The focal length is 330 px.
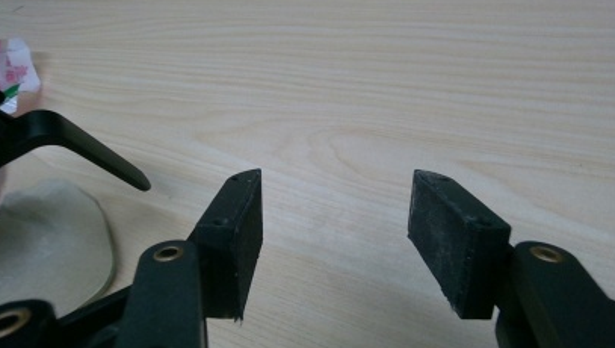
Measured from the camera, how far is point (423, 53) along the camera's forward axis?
21.6 centimetres

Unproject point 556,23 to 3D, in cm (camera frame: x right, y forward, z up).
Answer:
(16.0, 20.8, 9.7)

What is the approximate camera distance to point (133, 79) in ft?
0.883

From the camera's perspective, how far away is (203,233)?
7.0 cm

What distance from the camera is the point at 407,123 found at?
0.185m

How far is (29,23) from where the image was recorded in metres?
0.386

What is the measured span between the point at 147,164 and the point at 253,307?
12.0 cm

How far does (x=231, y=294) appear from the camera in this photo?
2.87 inches

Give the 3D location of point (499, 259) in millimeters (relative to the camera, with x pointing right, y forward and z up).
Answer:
(41, 70, -18)

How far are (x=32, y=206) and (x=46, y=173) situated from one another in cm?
2.9

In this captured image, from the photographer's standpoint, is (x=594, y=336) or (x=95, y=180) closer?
(x=594, y=336)

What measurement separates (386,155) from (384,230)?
44mm

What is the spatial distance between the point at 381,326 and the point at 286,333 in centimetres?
3.9

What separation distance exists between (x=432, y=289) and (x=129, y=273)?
14.4cm

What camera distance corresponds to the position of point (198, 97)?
0.237 meters

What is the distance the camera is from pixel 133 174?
0.162 meters

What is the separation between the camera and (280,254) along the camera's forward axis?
0.154 metres

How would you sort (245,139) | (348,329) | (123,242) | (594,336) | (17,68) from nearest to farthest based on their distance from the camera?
1. (594,336)
2. (348,329)
3. (123,242)
4. (245,139)
5. (17,68)

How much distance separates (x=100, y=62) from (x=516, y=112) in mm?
331

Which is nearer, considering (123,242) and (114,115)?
(123,242)

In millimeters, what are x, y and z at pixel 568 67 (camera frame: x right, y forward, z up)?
(150, 186, 61)

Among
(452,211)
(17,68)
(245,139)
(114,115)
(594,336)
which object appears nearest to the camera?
(594,336)

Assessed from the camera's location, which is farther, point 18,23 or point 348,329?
point 18,23
